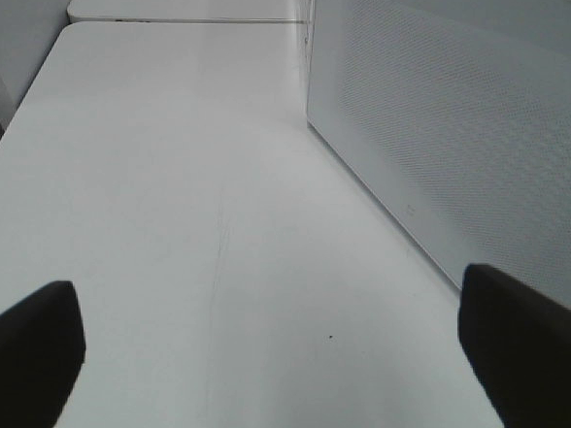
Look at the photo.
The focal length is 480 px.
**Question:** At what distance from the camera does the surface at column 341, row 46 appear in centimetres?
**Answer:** About 42.3cm.

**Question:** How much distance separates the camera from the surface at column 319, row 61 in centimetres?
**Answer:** About 46.6cm.

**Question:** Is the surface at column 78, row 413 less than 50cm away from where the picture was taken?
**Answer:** Yes.

